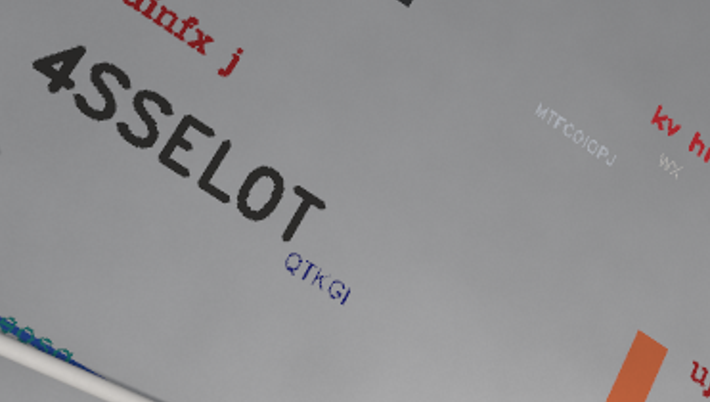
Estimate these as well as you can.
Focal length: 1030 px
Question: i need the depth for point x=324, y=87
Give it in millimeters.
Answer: 265 millimeters or so.

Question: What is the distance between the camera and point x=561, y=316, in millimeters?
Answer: That's 274 millimeters.

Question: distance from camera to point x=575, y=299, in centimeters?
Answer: 27.7 centimeters, roughly.

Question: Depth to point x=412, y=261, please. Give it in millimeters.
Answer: It's 263 millimeters away.

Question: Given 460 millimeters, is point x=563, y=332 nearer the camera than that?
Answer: Yes.

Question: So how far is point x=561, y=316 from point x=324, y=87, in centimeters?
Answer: Best guess: 8.7 centimeters.

